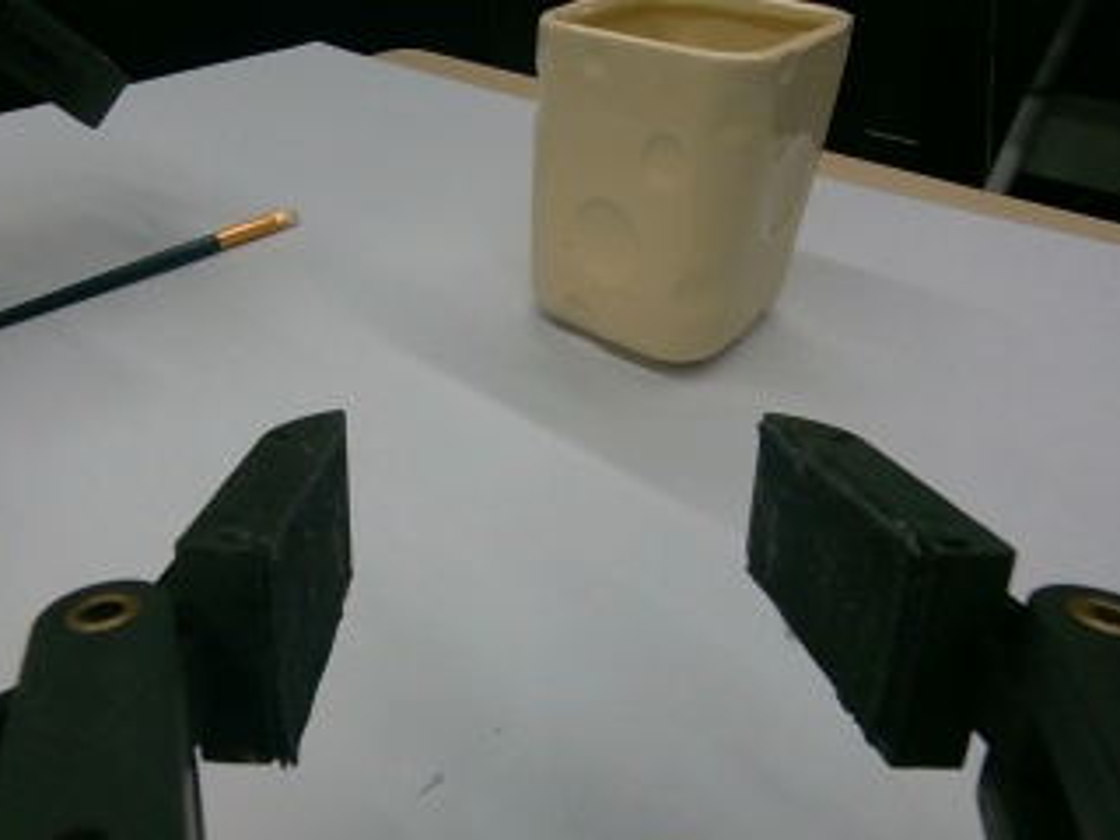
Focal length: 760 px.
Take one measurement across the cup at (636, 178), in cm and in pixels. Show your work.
Actual size ≈ 9.5 cm
Opposite edges: (537, 174), (810, 185)
Apparent size = √((810 - 537)² + (185 - 174)²) = 273 px
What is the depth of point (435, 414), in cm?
26.0
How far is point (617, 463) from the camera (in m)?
0.241
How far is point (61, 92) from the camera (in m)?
0.260
